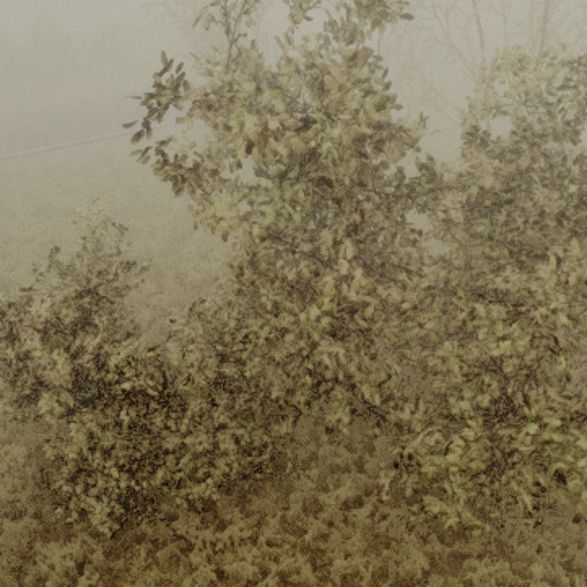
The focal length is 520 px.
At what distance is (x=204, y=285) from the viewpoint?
46.7ft

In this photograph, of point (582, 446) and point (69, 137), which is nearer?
point (582, 446)

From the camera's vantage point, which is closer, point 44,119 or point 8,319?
point 8,319

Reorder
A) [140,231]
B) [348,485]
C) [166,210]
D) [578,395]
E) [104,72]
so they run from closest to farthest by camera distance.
[578,395] → [348,485] → [140,231] → [166,210] → [104,72]

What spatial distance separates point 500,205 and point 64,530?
332 inches

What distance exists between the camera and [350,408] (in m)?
7.61

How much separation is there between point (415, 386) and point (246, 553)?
12.5ft

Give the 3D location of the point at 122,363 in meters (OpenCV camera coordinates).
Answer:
(-2.42, 1.00, 7.18)

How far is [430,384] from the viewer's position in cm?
877

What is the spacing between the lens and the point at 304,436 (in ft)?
32.1

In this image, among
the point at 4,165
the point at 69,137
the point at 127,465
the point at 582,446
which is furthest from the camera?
the point at 69,137

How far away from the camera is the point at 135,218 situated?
57.8ft

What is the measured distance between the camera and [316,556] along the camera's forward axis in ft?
26.6

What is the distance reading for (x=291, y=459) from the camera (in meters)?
9.27

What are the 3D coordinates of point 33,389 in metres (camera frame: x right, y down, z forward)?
(-4.16, 1.55, 8.02)

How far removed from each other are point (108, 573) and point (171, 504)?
1.40 meters

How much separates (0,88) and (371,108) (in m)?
33.3

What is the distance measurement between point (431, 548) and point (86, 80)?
108 ft

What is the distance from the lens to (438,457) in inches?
261

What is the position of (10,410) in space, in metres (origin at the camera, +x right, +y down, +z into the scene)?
(-4.51, 1.87, 7.94)

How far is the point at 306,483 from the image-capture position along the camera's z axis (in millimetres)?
8924

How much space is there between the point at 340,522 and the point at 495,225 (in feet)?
17.2

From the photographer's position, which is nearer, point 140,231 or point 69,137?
point 140,231
